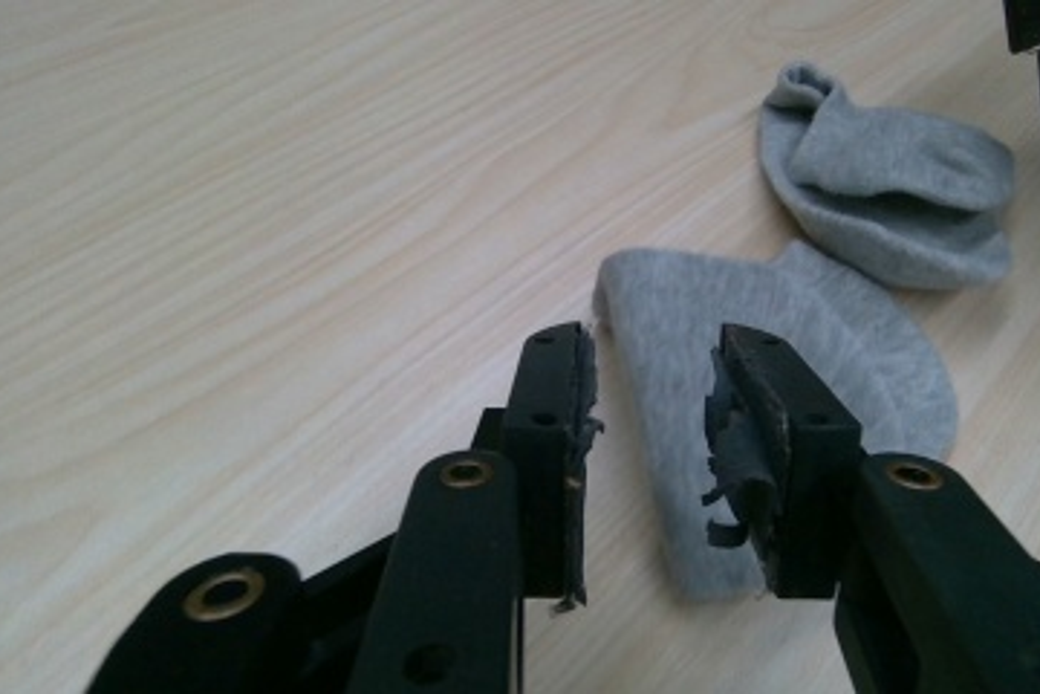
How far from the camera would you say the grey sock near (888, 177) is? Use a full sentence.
The distance from the camera to the grey sock near (888, 177) is 18.3 centimetres.
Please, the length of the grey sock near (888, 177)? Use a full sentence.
A ruler laid along the grey sock near (888, 177) would read about 8.2 centimetres.
